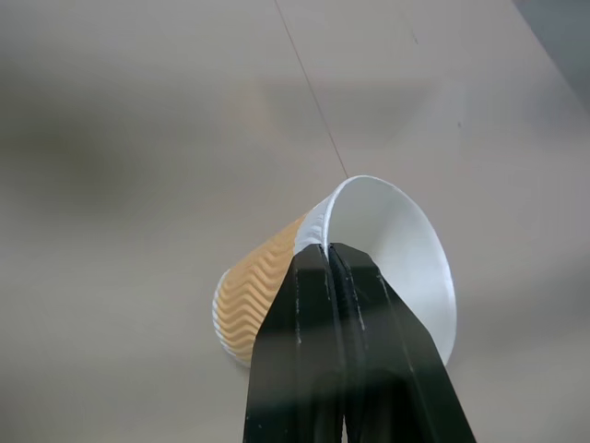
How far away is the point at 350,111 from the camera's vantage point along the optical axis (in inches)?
11.65

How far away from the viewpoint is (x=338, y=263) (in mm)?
80

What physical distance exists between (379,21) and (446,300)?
0.33 meters

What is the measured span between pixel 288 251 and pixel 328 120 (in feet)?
0.62

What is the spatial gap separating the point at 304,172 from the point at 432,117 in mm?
159

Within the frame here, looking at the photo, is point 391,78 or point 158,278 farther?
point 391,78

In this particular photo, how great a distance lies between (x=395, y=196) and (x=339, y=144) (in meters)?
0.15

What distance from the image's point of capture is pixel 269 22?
305mm

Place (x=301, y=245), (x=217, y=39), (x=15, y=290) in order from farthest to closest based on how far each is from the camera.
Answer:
(x=217, y=39) > (x=15, y=290) > (x=301, y=245)

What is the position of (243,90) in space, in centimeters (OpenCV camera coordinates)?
(-3.4, -9.5, 26.3)

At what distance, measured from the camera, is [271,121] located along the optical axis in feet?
0.86

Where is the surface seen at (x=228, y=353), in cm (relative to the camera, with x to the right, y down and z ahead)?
(-3.1, 6.6, 18.2)

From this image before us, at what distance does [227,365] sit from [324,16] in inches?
12.38

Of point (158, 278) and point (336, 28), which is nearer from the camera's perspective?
point (158, 278)

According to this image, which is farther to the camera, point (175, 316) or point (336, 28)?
point (336, 28)

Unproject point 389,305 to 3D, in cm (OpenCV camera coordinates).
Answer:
(1.9, 1.6, 6.9)

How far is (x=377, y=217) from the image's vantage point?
0.14 m

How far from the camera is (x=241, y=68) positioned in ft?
0.89

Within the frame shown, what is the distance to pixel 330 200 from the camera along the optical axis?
0.11 meters

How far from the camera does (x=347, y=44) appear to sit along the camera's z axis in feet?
1.09

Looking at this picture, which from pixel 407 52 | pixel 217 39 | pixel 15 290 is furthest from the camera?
pixel 407 52

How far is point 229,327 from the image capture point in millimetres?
172
